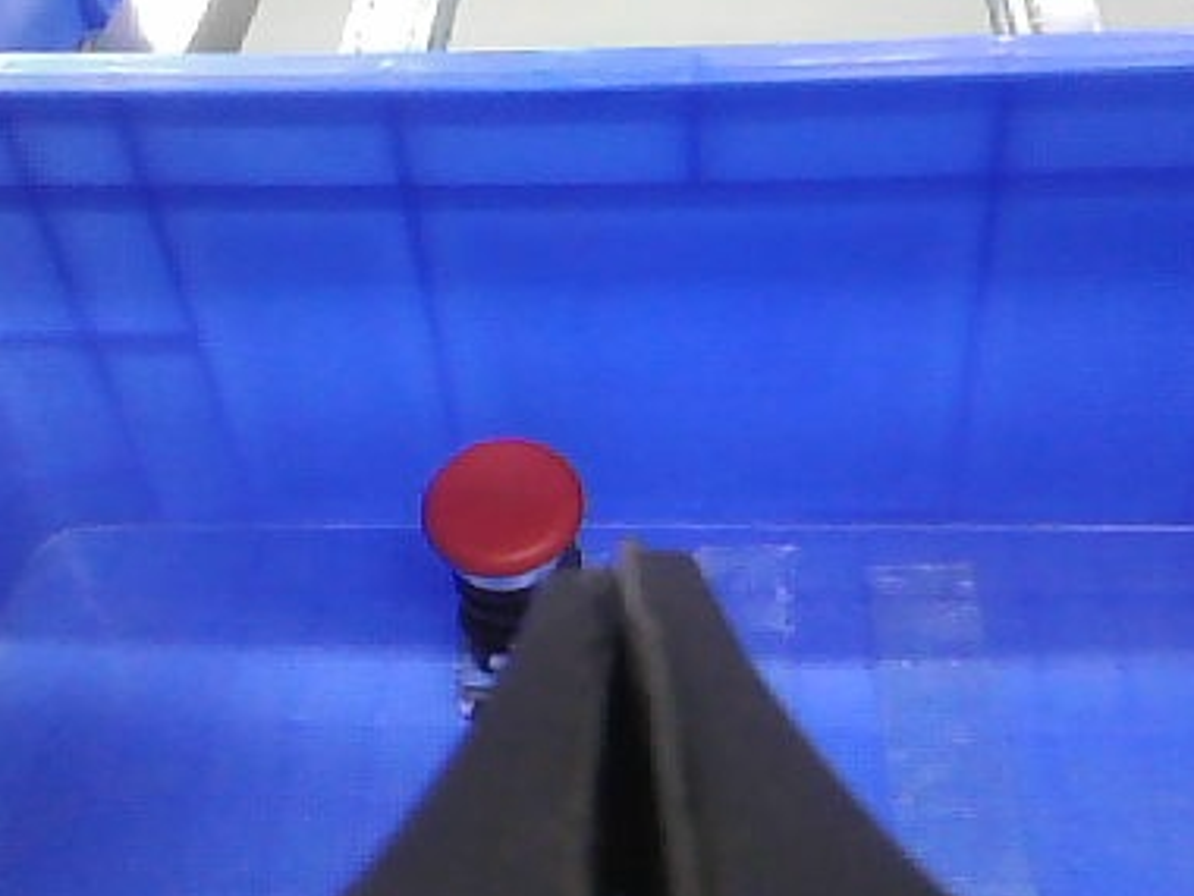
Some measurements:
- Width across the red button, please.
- 38mm
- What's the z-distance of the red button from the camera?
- 368mm
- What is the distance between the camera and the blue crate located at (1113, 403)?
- 408mm
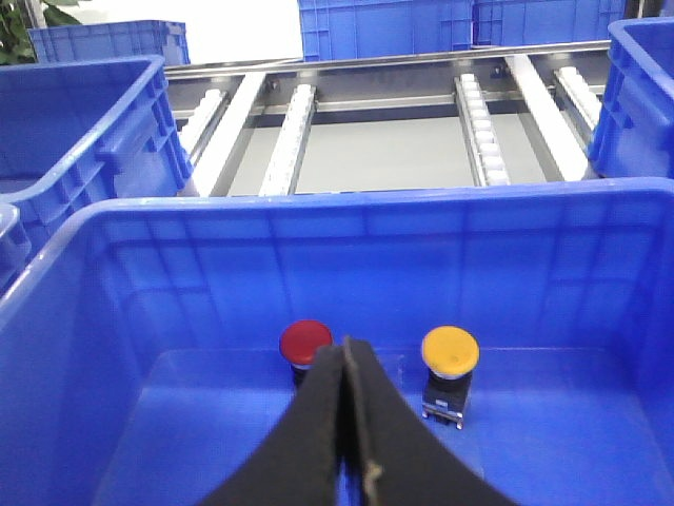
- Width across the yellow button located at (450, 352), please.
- 38mm
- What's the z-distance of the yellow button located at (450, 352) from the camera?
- 357mm
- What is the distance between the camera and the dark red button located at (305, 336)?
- 382mm
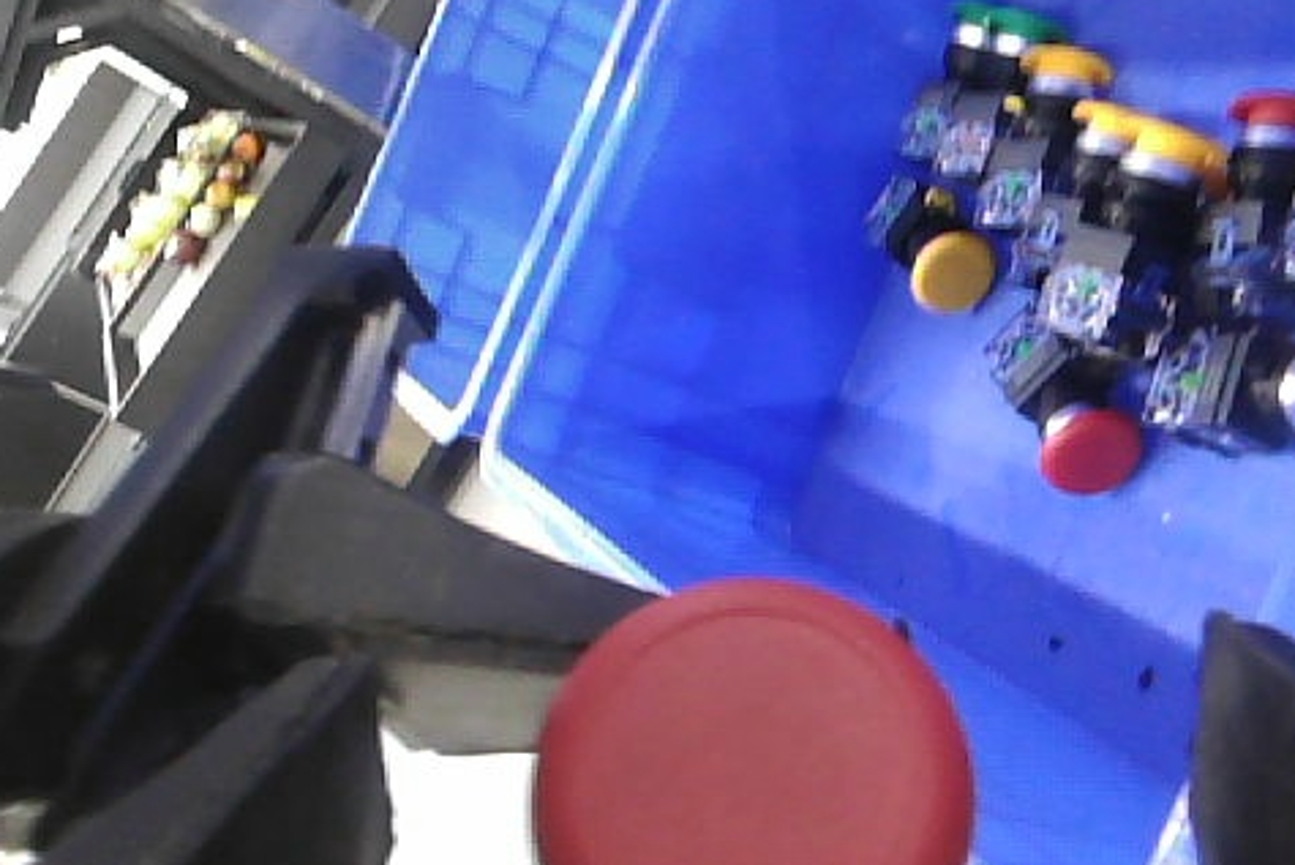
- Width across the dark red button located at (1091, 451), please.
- 36mm
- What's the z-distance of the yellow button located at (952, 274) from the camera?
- 586mm
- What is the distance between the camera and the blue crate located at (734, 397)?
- 635mm
